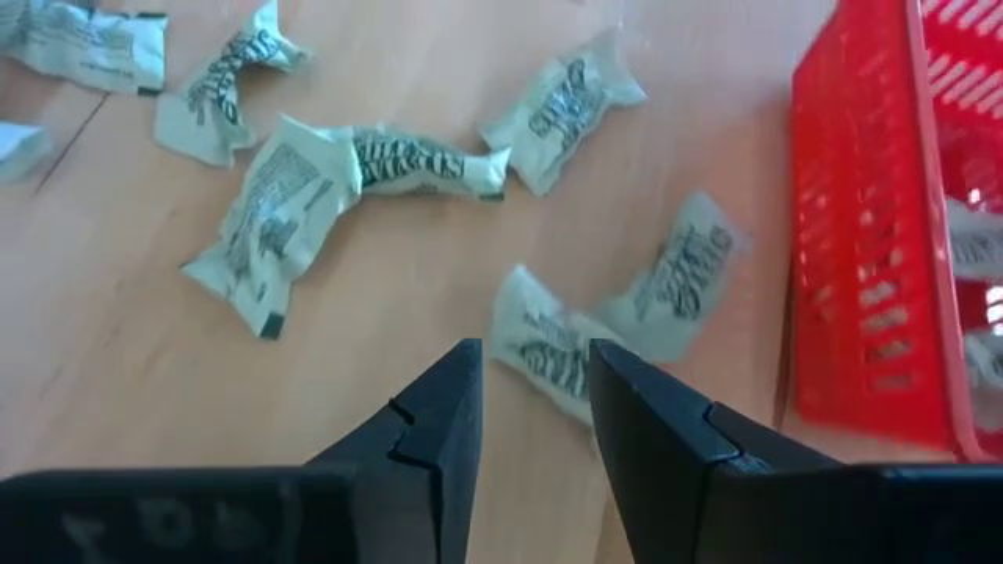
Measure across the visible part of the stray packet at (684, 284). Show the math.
True size ≈ 2.0 cm
Endpoints: (657, 262), (714, 308)
Apparent size = sqrt((714 - 657)^2 + (308 - 262)^2) = 73 px
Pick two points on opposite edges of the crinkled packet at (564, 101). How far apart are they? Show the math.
True size ≈ 2.3 cm
Endpoints: (539, 75), (591, 129)
Apparent size = sqrt((591 - 539)^2 + (129 - 75)^2) = 75 px
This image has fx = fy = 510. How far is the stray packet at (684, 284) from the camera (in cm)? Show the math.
Distance from the camera = focal length * true size / apparent size = 510 * 2.0 / 73 = 14.0 cm
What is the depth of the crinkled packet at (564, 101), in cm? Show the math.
Distance from the camera = focal length * true size / apparent size = 510 * 2.3 / 75 = 15.6 cm
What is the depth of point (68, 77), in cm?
13.8
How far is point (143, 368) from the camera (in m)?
0.121
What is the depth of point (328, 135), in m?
0.137
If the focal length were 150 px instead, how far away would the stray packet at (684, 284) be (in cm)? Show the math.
Distance from the camera = focal length * true size / apparent size = 150 * 2.0 / 73 = 4.1 cm
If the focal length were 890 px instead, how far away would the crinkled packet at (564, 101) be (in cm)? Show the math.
Distance from the camera = focal length * true size / apparent size = 890 * 2.3 / 75 = 27.3 cm
